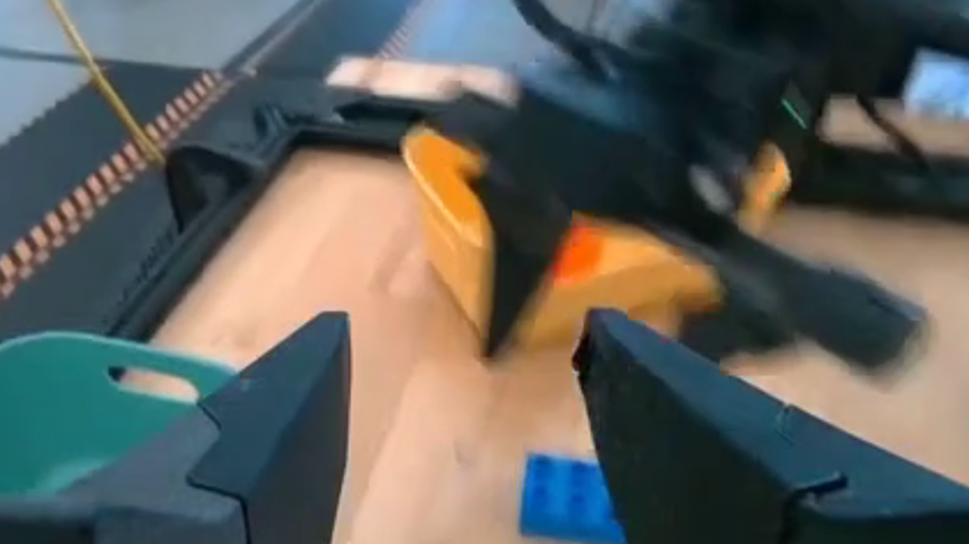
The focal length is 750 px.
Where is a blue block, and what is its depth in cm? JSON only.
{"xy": [564, 492], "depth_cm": 32.9}
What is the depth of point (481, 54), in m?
2.778
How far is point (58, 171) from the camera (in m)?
2.199
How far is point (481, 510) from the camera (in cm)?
34.5
